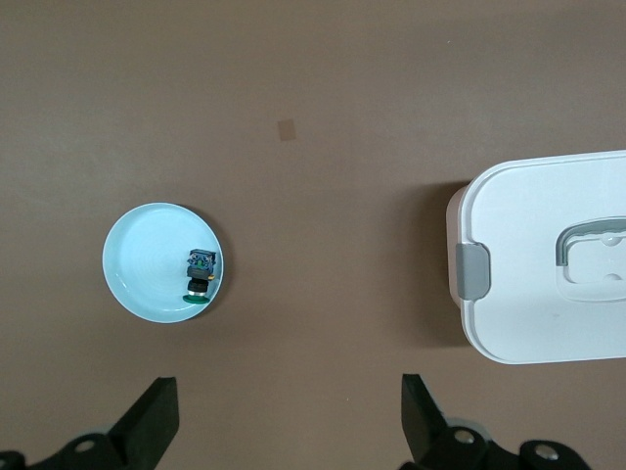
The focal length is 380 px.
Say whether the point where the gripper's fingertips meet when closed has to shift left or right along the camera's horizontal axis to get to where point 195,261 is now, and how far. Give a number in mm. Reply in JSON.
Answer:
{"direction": "left", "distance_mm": 169}

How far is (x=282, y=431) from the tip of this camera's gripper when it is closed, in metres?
0.526

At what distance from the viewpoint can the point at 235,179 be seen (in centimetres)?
57.4

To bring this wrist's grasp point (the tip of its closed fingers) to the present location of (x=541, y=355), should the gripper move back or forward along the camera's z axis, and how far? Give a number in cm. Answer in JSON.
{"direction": "forward", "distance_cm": 27.3}

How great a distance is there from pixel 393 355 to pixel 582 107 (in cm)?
46.6

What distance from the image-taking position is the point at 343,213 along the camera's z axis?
0.576 metres

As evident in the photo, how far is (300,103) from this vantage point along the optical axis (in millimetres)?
558

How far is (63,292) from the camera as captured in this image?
1.977 ft

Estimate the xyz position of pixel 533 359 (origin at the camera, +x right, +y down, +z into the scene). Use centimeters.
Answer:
(25.4, 14.1, 43.8)

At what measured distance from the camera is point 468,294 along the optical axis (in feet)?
1.411

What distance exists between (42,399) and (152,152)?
452 millimetres

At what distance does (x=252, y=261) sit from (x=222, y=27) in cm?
34.7

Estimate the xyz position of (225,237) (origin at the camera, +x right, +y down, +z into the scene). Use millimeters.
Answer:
(-140, -3, 585)

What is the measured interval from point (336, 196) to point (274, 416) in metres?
0.372

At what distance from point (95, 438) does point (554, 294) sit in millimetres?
466

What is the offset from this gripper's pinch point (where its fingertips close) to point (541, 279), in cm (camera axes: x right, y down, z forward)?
(26.7, -1.6, 26.5)

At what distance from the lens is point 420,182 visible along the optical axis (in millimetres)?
568

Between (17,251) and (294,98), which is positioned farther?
(17,251)

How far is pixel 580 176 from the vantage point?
1.350 feet

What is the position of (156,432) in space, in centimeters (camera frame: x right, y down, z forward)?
(-5.5, 6.6, 12.9)

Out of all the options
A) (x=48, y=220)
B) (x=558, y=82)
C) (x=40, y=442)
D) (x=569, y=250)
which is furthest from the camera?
(x=40, y=442)

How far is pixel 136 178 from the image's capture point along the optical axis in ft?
1.896

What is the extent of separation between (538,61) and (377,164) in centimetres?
27.4

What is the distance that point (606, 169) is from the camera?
1.344 feet

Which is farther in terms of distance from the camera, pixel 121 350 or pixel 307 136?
pixel 121 350

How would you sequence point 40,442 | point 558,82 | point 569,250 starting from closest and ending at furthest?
point 569,250 < point 558,82 < point 40,442
